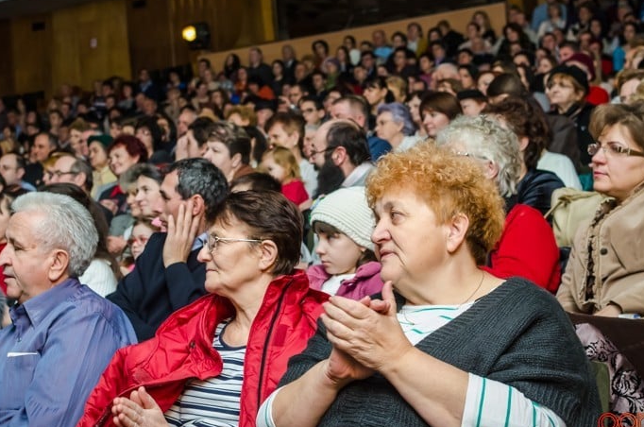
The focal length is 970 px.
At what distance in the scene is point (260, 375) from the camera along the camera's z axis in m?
2.17

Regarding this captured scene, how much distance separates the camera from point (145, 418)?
214 centimetres

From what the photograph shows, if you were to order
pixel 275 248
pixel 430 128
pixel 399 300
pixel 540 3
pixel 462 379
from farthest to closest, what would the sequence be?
pixel 540 3 → pixel 430 128 → pixel 275 248 → pixel 399 300 → pixel 462 379

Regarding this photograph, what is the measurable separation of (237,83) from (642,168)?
8.32 m

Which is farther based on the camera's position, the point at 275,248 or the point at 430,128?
the point at 430,128

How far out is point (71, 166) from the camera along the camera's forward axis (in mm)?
4936

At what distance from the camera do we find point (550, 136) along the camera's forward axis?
3.70m

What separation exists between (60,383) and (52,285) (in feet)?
1.18

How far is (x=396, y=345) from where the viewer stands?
5.49 ft

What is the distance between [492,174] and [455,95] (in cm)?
203

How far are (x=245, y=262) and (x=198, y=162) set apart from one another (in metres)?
1.07

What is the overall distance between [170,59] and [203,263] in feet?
38.6

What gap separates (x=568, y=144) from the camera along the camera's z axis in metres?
4.64

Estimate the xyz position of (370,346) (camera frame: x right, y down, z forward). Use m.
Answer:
(0.08, 0.23, 1.68)

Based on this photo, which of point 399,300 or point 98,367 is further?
point 98,367

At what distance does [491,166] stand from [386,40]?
887 cm

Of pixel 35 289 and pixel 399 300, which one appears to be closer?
pixel 399 300

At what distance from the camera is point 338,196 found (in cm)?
293

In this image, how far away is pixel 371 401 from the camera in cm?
178

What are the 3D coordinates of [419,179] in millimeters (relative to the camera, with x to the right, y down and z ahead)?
(192, -68, 1911)

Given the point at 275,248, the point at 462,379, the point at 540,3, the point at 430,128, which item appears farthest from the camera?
the point at 540,3

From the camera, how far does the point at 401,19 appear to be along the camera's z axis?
482 inches

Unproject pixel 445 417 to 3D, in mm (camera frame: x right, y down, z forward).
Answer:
(210, 347, 1668)
